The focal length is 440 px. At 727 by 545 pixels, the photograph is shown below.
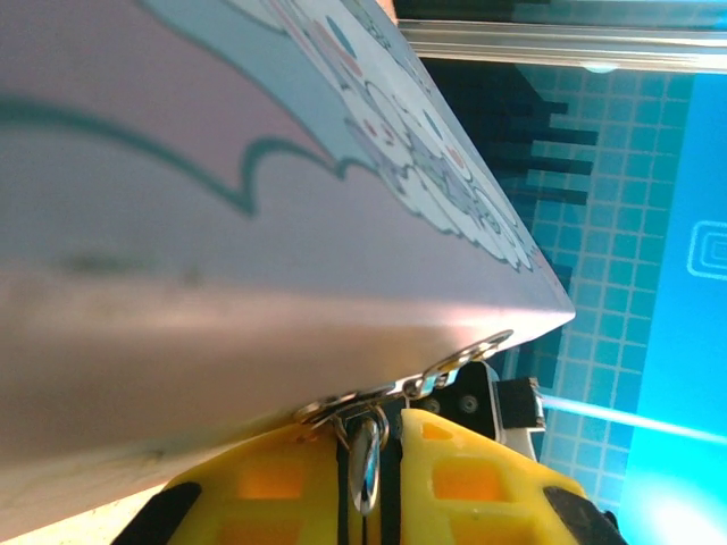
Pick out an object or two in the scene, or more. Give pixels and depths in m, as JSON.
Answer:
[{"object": "small metal clasp", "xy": [454, 363], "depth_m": 0.089}]

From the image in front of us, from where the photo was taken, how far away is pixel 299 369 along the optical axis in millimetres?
57

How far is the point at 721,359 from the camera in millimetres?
573

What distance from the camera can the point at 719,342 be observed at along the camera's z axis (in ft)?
1.88

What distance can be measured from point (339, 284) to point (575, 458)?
2.230ft

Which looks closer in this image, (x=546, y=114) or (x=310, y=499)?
(x=310, y=499)

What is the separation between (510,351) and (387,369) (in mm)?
606

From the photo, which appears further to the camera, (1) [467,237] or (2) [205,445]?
(1) [467,237]

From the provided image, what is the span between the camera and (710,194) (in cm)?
58.3

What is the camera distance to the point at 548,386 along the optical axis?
0.62 m

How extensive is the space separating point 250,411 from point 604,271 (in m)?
0.65

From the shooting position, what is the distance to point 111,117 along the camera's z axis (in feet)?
0.13

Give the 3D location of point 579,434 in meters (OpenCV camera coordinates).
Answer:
(0.300, 0.225, 0.608)

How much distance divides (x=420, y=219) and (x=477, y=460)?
0.04 metres

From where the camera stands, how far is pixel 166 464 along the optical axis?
0.07 metres

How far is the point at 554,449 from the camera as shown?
0.61m

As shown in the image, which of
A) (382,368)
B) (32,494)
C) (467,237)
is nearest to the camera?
(32,494)

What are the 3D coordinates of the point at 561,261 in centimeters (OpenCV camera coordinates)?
(28.1, -1.4, 62.4)
